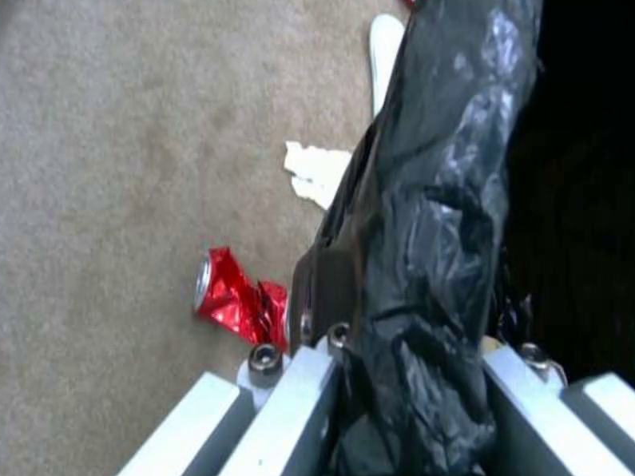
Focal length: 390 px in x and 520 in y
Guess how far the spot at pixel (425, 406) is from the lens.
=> 0.067 m
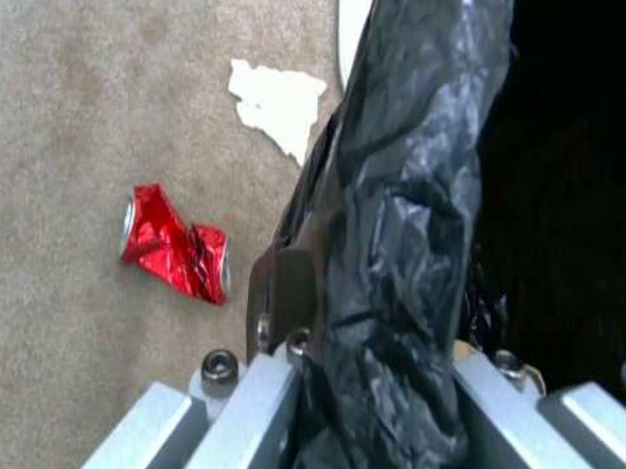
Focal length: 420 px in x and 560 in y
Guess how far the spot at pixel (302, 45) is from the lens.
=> 0.564 m
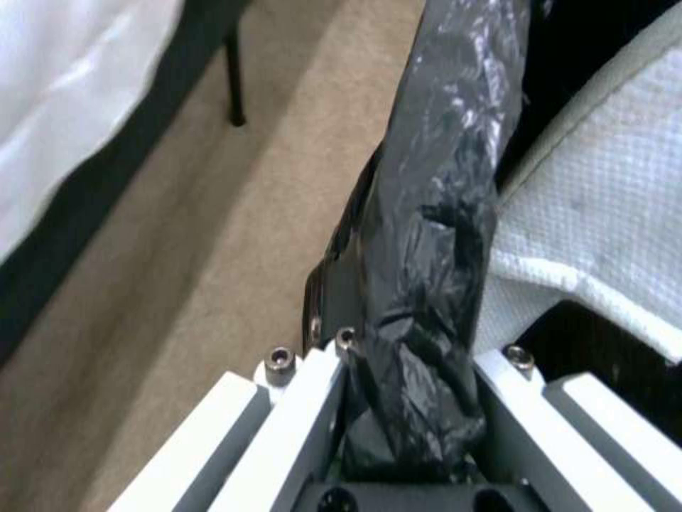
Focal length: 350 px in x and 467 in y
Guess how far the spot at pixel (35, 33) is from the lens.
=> 0.145 m
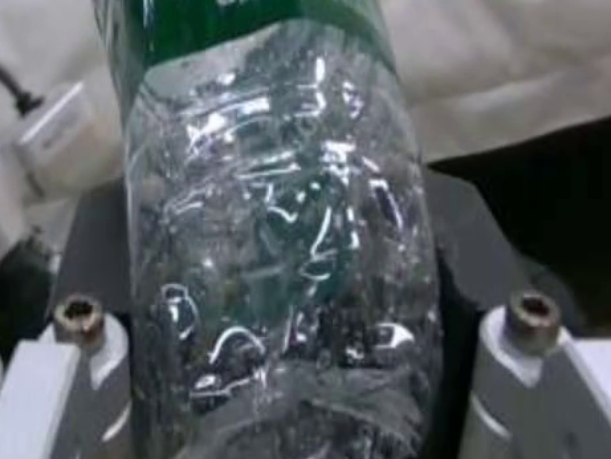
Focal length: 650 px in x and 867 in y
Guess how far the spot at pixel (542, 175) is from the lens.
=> 0.651 m
